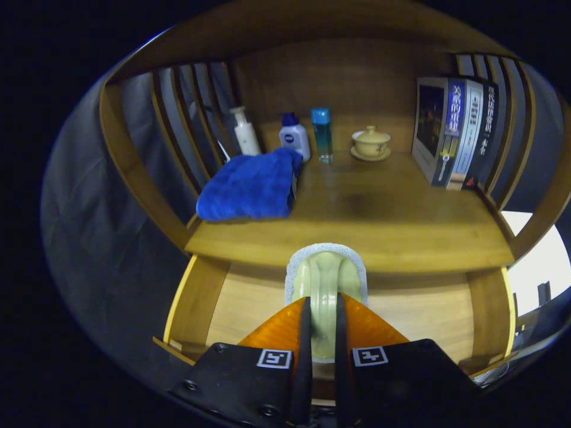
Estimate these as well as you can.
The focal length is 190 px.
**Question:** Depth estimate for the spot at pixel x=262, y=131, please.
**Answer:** Depth: 484 millimetres.

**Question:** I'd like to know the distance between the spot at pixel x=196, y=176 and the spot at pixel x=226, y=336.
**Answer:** About 351 millimetres.

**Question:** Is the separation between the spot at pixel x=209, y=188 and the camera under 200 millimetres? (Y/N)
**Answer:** N.

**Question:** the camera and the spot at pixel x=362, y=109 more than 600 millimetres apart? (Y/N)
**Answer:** N.

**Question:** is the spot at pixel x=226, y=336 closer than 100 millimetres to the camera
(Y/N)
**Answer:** N.

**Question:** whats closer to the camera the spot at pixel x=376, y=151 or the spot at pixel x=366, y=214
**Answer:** The spot at pixel x=366, y=214, I think.

